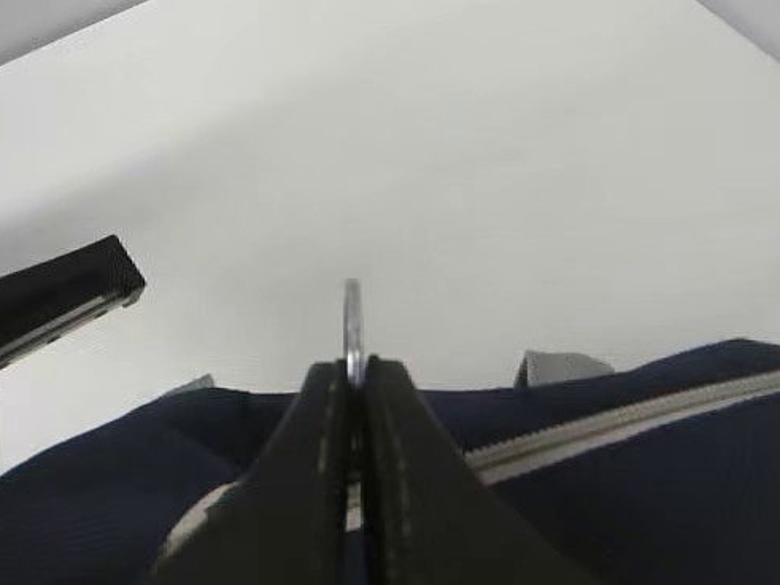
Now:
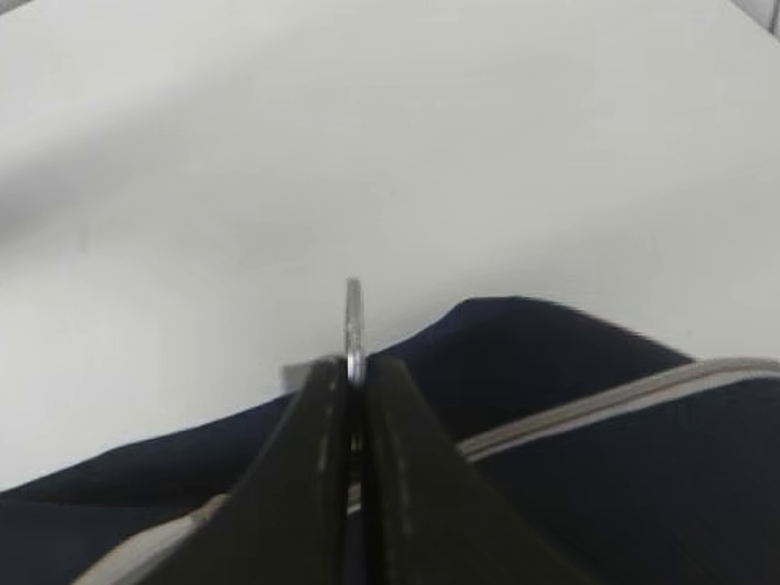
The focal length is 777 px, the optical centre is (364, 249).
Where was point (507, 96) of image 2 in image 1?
[534, 128]
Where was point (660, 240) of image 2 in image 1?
[691, 267]
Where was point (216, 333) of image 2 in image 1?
[254, 357]
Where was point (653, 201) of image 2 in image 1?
[682, 228]
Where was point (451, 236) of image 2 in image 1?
[485, 262]
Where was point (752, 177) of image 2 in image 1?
[778, 206]
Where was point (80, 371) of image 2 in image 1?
[118, 394]
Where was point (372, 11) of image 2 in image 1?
[397, 48]
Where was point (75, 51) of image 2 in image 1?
[105, 85]
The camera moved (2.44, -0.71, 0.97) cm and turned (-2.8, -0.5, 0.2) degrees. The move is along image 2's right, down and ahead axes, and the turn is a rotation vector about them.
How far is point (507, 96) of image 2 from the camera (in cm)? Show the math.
In image 1: (534, 128)
Lens distortion: small
Corrected for the turn = (534, 128) rotated by (2.8, 0.5, -0.2) degrees = (542, 88)
Parallax in x = 542 - 507 = 35 px
Pixels from centre = 542 - 364 = 178 px
Depth = (focal length * move right - pixels from centre * move ahead) / parallax = (777 * 2.44 - 178 * 0.97) / 35 = (1895.88 - 172.66) / 35 = 1723.22 / 35 = 49.2 cm
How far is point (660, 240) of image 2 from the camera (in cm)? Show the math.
In image 1: (691, 267)
Lens distortion: small
Corrected for the turn = (691, 267) rotated by (2.8, 0.5, -0.2) degrees = (699, 228)
Parallax in x = 699 - 660 = 39 px
Pixels from centre = 699 - 364 = 335 px
Depth = (focal length * move right - pixels from centre * move ahead) / parallax = (777 * 2.44 - 335 * 0.97) / 39 = (1895.88 - 324.95) / 39 = 1570.93 / 39 = 40.3 cm
